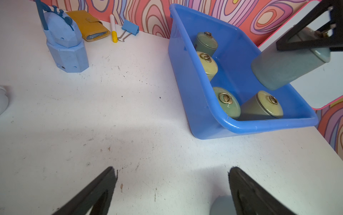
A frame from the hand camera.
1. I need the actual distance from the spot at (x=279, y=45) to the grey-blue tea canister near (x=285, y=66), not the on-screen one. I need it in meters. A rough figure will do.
That's roughly 0.04m.
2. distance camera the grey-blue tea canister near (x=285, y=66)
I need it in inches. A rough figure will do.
Depth: 9in.
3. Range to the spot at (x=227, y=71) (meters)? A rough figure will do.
Maybe 0.50m.
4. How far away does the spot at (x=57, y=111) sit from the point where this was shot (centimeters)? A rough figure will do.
The spot at (x=57, y=111) sits about 22cm away.
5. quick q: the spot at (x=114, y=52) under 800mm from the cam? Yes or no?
Yes
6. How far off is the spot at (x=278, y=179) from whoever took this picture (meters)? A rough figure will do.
Its depth is about 0.30m.
